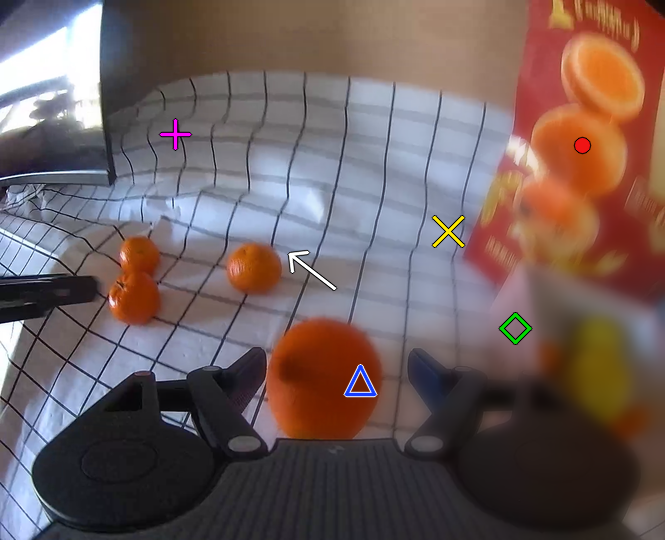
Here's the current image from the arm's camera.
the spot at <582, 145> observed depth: 6.7 inches
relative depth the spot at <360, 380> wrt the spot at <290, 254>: -6.0 inches
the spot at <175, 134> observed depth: 11.6 inches
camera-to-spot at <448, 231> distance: 12.2 inches
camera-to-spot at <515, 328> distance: 7.8 inches
